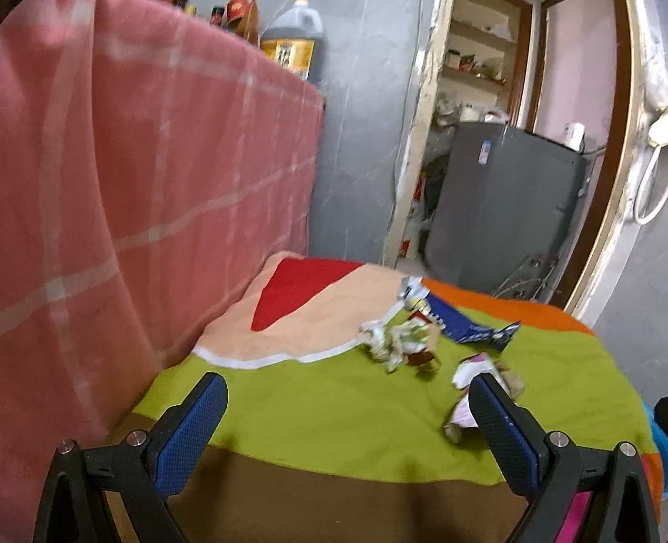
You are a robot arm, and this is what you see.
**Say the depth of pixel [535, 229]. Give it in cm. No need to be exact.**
101 centimetres

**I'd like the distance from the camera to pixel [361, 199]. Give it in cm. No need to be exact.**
70 centimetres

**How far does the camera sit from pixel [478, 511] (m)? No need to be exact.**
0.11 metres

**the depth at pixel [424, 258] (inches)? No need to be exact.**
63 inches

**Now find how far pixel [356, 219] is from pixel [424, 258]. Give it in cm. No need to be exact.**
98 centimetres

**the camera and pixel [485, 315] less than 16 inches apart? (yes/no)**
yes

